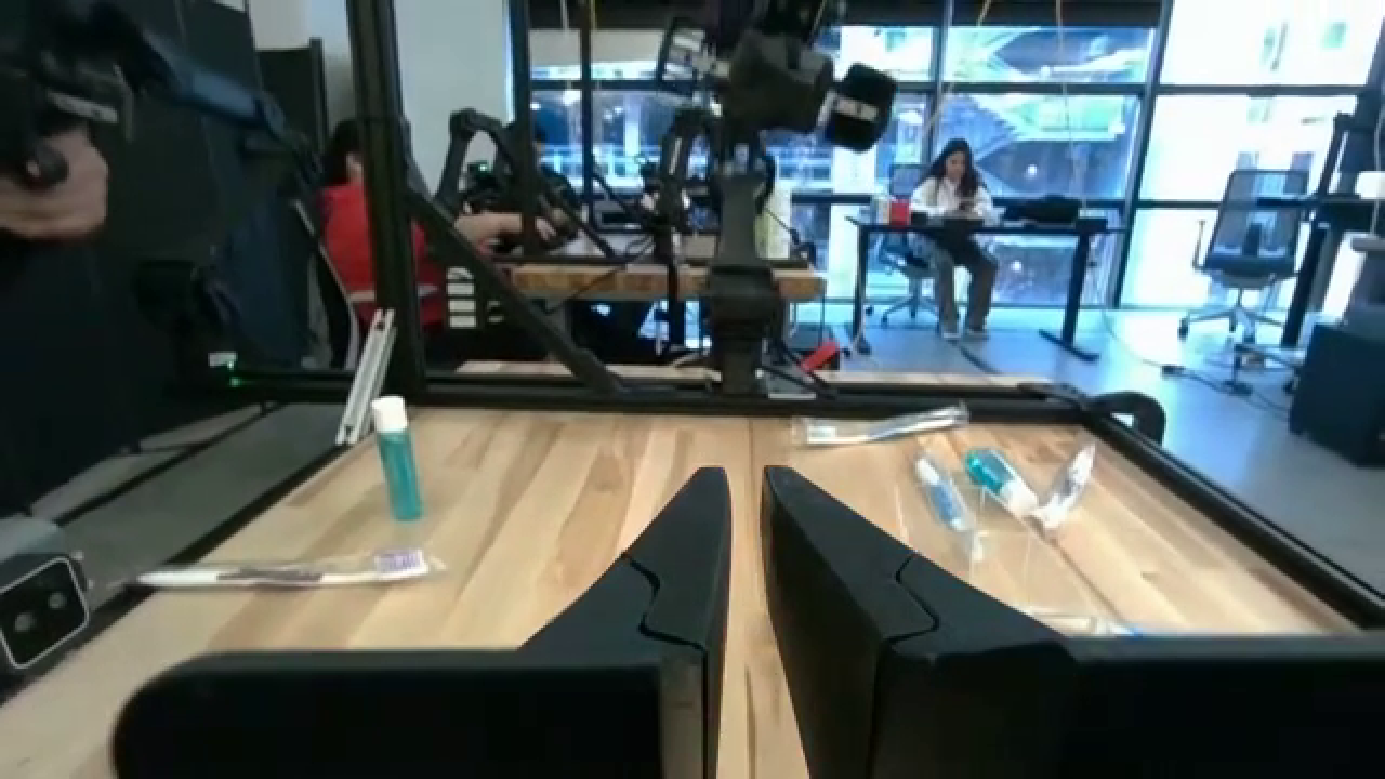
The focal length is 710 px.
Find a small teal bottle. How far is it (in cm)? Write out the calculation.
Position in the image: (386, 410)
Edge pixels: (386, 396), (408, 520)
Size in the image = √((408 - 386)² + (520 - 396)²) = 126 px
Actual size ≈ 9.5 cm
Depth = focal length × actual size / size in the image = 710 × 9.5 / 126 = 53.5 cm
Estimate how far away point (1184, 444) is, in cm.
277.1
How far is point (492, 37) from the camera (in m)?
3.723
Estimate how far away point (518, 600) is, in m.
0.429
